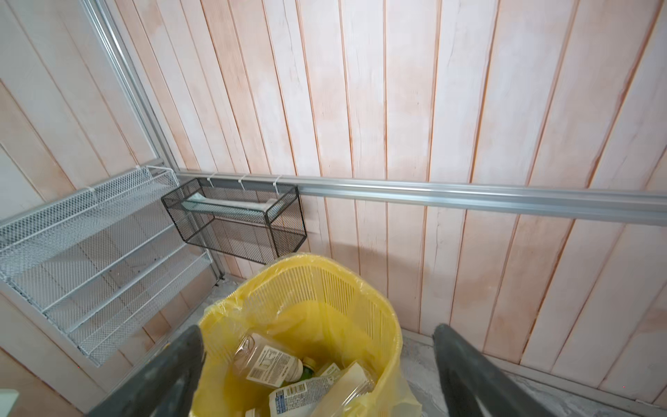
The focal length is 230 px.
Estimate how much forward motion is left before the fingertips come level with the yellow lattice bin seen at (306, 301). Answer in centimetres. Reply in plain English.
The gripper's remaining advance to be level with the yellow lattice bin seen at (306, 301) is 26.7 cm.
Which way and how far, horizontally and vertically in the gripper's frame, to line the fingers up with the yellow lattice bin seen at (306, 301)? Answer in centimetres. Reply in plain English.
To center the yellow lattice bin seen at (306, 301) on the tool axis, the gripper moves 1.6 cm left and 27.7 cm down.
